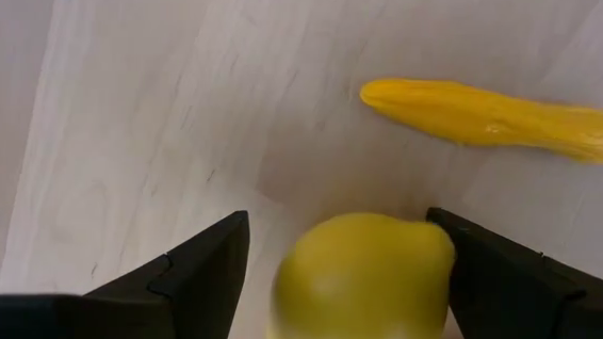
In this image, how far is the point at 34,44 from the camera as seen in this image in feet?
0.338

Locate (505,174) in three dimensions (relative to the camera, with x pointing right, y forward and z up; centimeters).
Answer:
(5.7, 9.5, -0.1)

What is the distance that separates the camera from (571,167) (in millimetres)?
92

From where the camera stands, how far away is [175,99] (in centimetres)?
10.2

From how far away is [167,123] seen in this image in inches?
4.13

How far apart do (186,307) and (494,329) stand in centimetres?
6.6

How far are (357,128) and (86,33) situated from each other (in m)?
0.084

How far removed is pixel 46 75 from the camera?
10.6cm

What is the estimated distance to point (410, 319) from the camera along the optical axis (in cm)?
8.0

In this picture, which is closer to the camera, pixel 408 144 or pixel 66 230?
pixel 408 144

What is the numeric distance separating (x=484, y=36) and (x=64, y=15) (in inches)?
4.60

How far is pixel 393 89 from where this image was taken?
8.6cm

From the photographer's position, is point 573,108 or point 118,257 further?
point 118,257

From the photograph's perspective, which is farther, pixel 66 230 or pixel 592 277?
pixel 66 230

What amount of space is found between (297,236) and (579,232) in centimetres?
8.1

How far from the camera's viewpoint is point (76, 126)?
0.360 ft

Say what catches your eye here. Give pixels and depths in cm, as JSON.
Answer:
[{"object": "yellow lemon", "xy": [363, 281], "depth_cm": 8.0}, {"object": "slim yellow pepper", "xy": [499, 120], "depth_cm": 8.3}]

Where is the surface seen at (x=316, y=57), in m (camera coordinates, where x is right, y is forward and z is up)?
(0.004, 0.093, 0.030)
